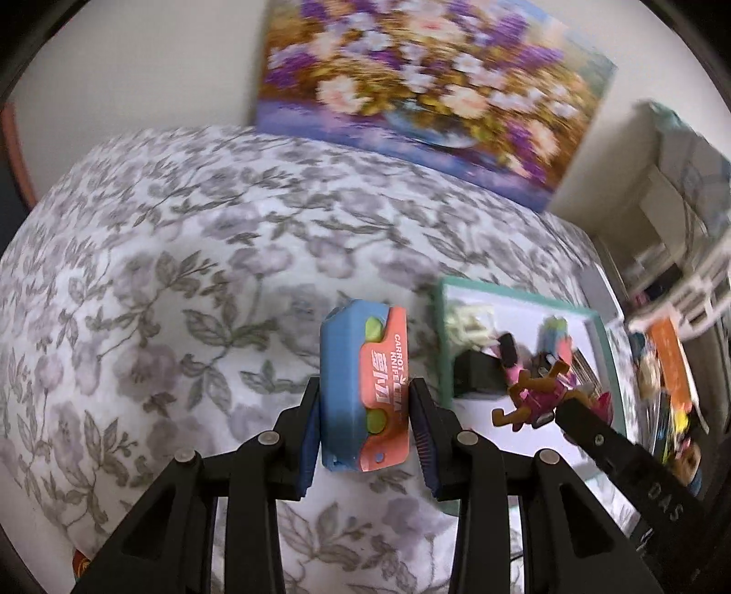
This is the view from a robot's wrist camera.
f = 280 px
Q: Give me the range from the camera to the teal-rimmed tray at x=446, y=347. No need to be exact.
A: approx. 0.24 metres
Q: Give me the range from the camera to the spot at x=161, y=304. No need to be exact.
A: approx. 0.23 metres
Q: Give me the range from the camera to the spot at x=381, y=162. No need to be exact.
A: approx. 0.42 metres
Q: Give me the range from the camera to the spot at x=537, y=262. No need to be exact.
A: approx. 0.38 metres
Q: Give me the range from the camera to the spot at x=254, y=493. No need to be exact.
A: approx. 0.05 metres
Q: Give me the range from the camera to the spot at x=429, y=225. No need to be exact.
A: approx. 0.36 metres
